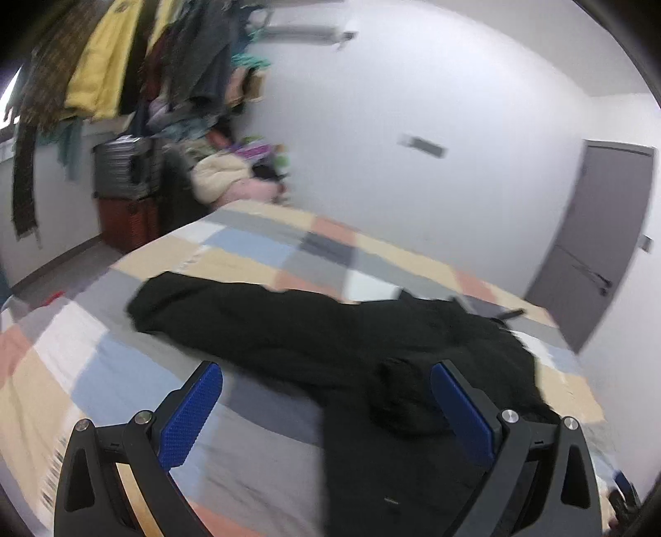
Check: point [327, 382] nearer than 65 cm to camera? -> Yes
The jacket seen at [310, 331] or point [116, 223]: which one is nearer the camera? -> The jacket seen at [310, 331], I think.
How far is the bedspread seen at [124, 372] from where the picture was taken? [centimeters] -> About 29.9 cm from the camera.
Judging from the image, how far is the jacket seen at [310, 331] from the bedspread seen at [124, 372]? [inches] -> About 12.8 in, straight-line.
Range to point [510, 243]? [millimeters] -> 1702 mm.
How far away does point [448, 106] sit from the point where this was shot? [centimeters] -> About 135.3 cm from the camera.
